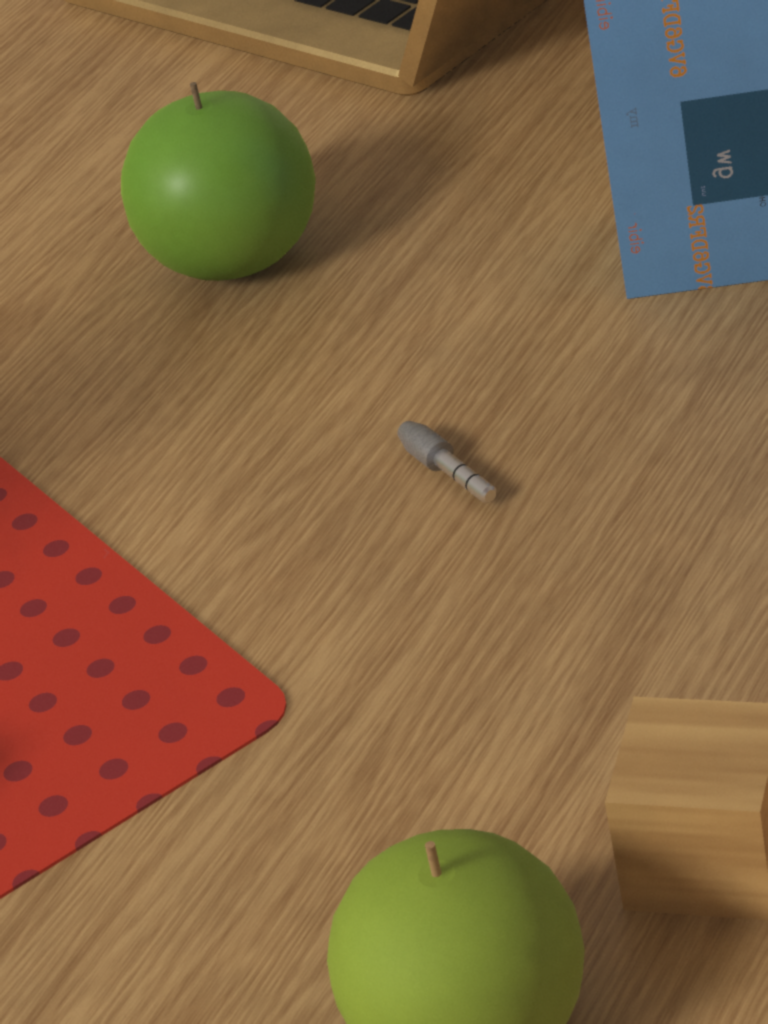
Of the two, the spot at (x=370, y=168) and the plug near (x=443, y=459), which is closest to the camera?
The plug near (x=443, y=459)
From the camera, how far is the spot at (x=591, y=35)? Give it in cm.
Approximately 88.9 centimetres
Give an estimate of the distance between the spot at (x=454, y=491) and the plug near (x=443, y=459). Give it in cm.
Approximately 1.1 centimetres
